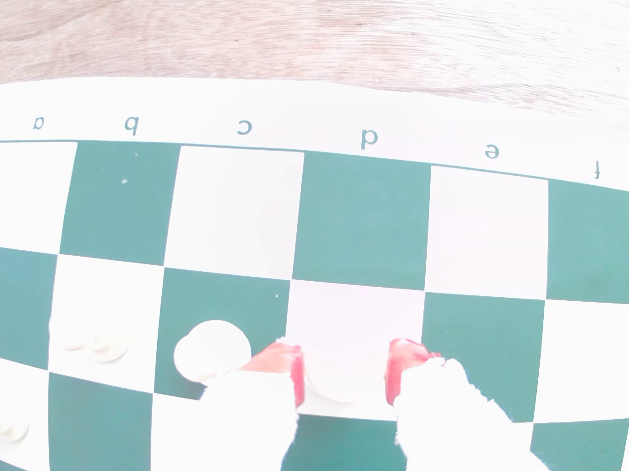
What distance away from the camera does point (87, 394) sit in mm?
153

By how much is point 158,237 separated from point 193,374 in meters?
0.05

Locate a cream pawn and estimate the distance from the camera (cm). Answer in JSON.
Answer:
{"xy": [213, 348], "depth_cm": 14.5}

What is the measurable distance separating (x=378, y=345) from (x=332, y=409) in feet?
0.07

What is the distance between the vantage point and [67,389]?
15.3 centimetres

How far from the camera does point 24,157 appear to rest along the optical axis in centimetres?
16.6

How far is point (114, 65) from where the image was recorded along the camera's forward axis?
0.17 m

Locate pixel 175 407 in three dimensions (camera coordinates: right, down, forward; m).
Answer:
(-0.041, 0.049, 0.152)

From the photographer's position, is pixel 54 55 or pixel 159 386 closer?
pixel 159 386

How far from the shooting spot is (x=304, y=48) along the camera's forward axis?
0.557 ft

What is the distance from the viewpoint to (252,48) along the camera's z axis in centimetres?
17.0

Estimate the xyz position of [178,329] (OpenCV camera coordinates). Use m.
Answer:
(-0.039, 0.027, 0.156)

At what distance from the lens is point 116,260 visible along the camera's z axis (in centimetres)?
15.9

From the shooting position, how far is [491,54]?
0.17 meters

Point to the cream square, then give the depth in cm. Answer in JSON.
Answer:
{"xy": [353, 314], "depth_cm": 15.5}

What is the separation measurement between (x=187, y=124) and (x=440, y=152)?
3.03 inches

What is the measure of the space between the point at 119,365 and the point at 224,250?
0.155 feet

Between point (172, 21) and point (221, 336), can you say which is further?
point (172, 21)
